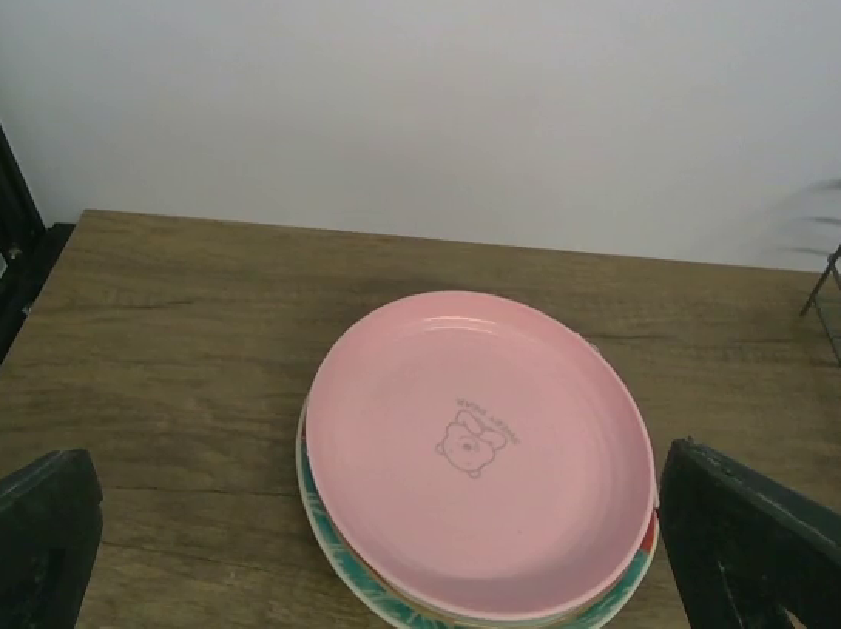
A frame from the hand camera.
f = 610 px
I need to move sideways to line up with the pink plate seen at (477, 452), and the move is 6 cm right.
The arm brings its fingertips to the teal-and-red patterned plate seen at (338, 549) by translating the gripper 2 cm left, 20 cm down and 15 cm forward.
Along where the gripper points, the separation between its tips and the pink plate seen at (477, 452) is 21 cm.
